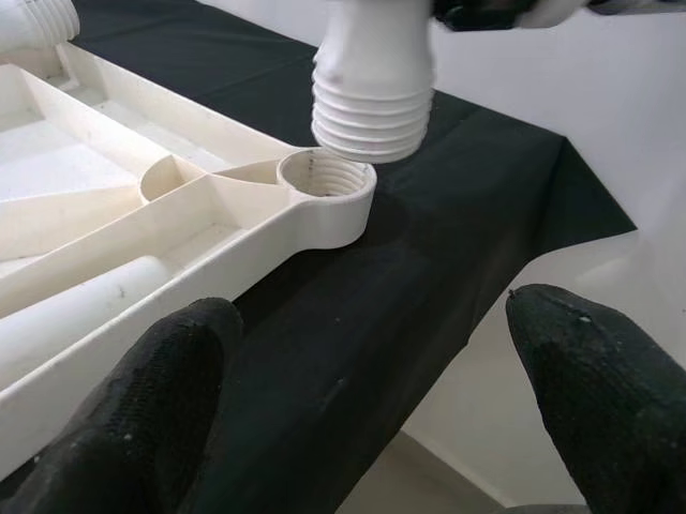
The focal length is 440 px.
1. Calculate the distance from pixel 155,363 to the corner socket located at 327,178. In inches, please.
Approximately 9.6 inches.
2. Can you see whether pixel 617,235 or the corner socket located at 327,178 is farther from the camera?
Pixel 617,235.
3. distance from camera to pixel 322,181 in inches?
Approximately 12.0 inches.
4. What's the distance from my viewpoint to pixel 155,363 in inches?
Approximately 2.8 inches.
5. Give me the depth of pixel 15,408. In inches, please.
Approximately 5.9 inches.
